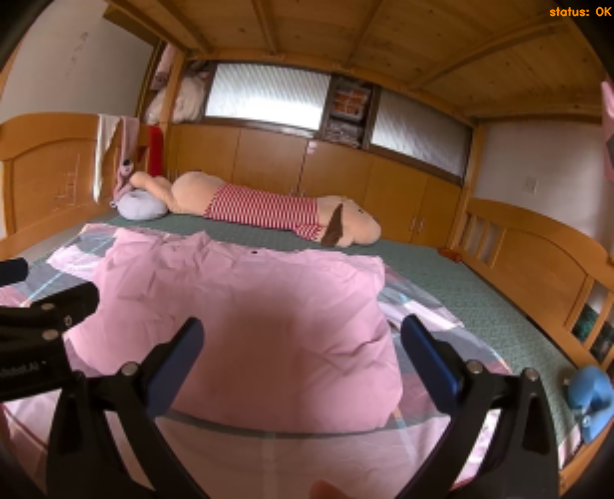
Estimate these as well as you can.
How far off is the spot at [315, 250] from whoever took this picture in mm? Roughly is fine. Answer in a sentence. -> It's 425 millimeters away.
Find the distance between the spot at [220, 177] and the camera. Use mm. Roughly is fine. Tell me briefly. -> Roughly 1232 millimeters.
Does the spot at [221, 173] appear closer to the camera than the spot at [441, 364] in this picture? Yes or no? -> no
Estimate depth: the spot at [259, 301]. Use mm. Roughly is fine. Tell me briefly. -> 330 millimeters or so.
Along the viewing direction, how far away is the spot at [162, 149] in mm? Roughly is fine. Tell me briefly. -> Maybe 1085 millimeters.
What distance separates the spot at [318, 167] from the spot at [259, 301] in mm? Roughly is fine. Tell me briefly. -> Approximately 1053 millimeters.
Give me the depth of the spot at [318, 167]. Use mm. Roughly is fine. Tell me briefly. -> Around 1230 millimeters.
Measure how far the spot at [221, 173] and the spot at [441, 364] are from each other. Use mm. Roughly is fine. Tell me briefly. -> Around 1350 millimeters.
